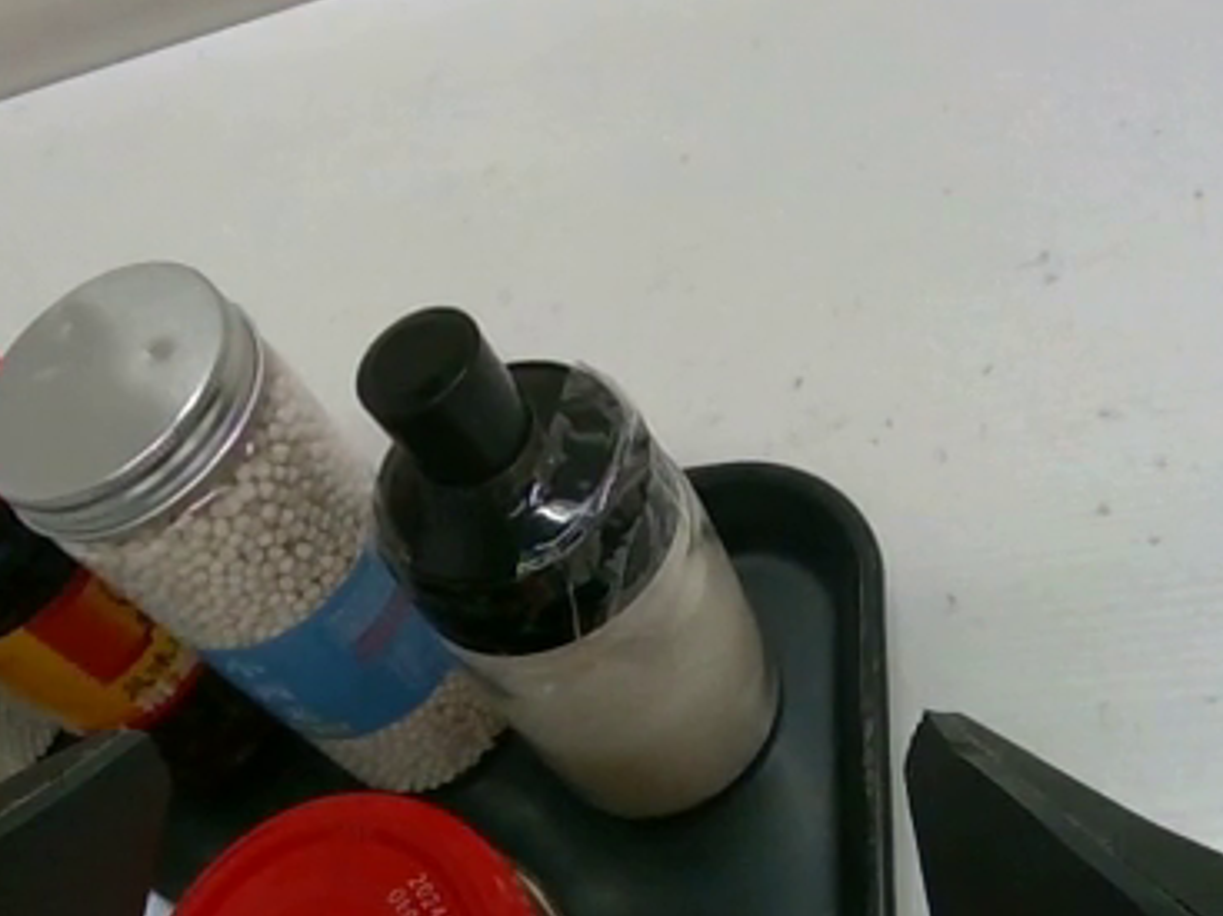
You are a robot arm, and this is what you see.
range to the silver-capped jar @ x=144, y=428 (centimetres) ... 23.8
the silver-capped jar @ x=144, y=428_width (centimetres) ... 5.3
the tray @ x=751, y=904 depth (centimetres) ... 30.9
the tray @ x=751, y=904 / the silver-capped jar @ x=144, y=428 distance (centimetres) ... 17.4
